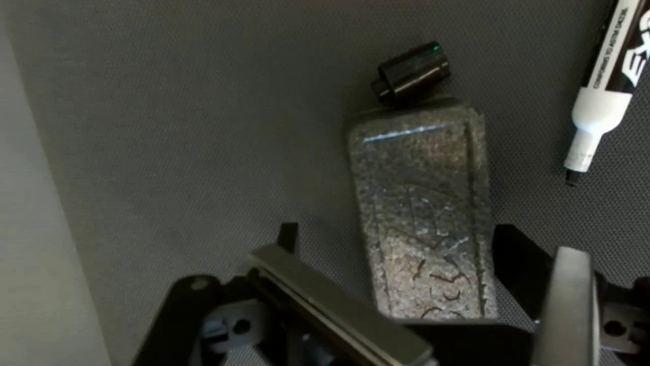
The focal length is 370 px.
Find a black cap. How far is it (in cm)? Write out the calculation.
Position in the image: (414, 71)
Opposite edges: (374, 91), (446, 58)
Apparent span = sqrt((446 - 374)**2 + (91 - 58)**2) = 79 px
Physical span ~ 3.0 cm
Distance = focal length * physical span / apparent span = 370 * 3.0 / 79 = 14.1 cm
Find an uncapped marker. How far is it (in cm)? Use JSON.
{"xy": [604, 111], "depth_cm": 14.0}
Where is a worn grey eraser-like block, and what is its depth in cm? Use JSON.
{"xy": [422, 203], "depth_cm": 13.8}
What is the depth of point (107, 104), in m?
0.167
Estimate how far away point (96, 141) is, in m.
0.174
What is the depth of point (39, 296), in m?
0.206
